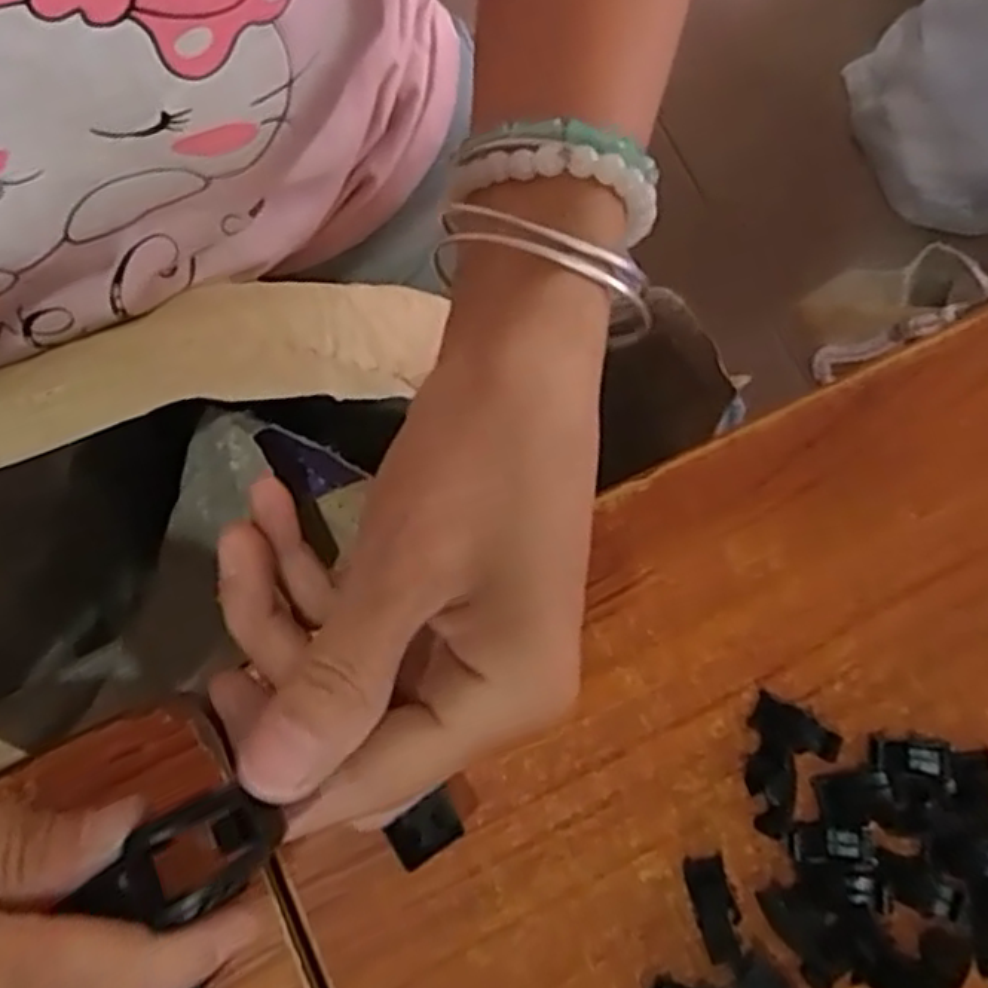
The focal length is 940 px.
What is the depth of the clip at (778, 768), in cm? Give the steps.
Opposite edges: (822, 722), (755, 828)
Actual size ≈ 3.7 cm
Size in pixels = √((822 − 755)² + (828 − 722)²) = 125 px
Depth = focal length × actual size ÷ size in pixels = 940 × 3.7 ÷ 125 = 27.8 cm
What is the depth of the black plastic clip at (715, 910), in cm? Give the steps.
Opposite edges: (698, 856), (734, 968)
Actual size ≈ 3.4 cm
Size in pixels = √((734 − 698)² + (968 − 856)²) = 118 px
Depth = focal length × actual size ÷ size in pixels = 940 × 3.4 ÷ 118 = 27.1 cm
